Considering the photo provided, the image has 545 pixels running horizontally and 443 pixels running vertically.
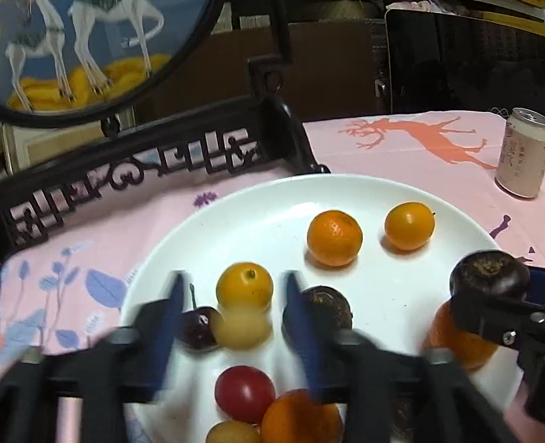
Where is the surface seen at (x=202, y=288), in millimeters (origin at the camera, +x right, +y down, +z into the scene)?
(-49, 49, 214)

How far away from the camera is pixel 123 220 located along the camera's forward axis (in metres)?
0.294

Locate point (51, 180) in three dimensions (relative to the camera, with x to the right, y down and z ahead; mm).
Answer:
(-215, -37, 245)

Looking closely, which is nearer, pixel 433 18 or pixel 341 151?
pixel 341 151

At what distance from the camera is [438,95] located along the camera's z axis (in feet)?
2.919

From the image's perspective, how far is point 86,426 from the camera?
44mm

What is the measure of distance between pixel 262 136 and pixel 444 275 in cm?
23.7

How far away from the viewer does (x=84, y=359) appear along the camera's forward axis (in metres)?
0.065

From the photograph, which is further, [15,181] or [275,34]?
[275,34]

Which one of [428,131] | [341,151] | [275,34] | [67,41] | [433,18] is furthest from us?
[433,18]

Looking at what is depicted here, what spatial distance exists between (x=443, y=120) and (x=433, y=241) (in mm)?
337

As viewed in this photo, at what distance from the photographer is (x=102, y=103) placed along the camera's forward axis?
23.5 cm

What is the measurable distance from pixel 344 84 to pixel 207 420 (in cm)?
101.3

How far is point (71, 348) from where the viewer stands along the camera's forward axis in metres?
0.172

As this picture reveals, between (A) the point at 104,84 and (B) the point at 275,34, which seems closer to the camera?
(A) the point at 104,84

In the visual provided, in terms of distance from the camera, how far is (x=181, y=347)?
0.175 meters

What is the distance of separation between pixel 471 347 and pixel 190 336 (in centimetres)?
15.5

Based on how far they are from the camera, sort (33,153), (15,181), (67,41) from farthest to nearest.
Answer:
(33,153), (15,181), (67,41)

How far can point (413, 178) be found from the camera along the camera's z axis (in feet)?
1.044

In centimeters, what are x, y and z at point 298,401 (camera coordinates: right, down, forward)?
(1.3, 7.6, 11.5)

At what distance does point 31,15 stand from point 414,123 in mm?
517

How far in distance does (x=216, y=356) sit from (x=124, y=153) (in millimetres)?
208

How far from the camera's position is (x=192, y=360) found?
0.169 m
